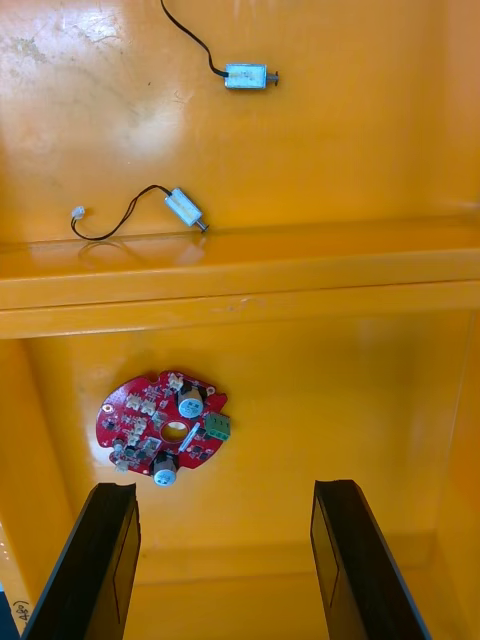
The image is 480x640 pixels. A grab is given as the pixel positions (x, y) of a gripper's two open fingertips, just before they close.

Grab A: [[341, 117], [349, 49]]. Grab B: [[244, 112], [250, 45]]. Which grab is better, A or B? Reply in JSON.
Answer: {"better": "B", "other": "misses"}

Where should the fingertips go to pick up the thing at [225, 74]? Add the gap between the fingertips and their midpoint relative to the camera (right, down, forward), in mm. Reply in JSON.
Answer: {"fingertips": [[246, 112], [247, 43]], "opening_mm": 33, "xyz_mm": [9, -123, 207]}

